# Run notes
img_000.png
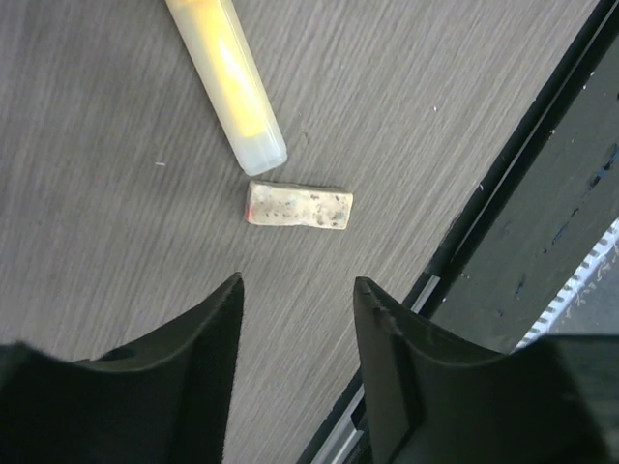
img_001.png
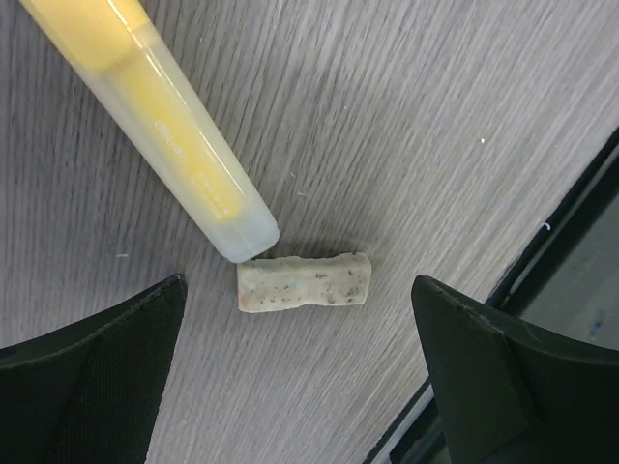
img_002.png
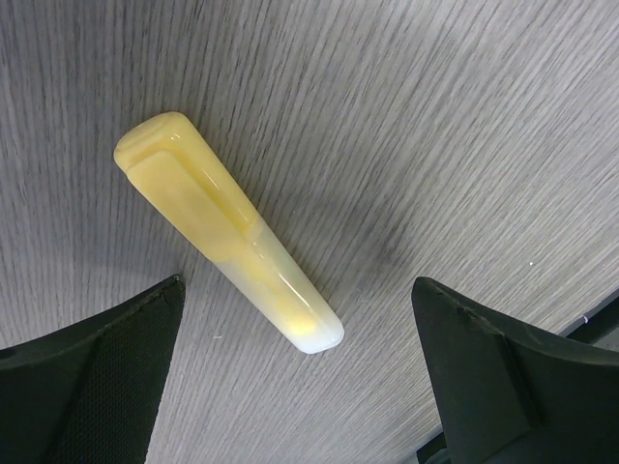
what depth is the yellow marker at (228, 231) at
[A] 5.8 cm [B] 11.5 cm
B
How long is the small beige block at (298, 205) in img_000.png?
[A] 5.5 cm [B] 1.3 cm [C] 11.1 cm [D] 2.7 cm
A
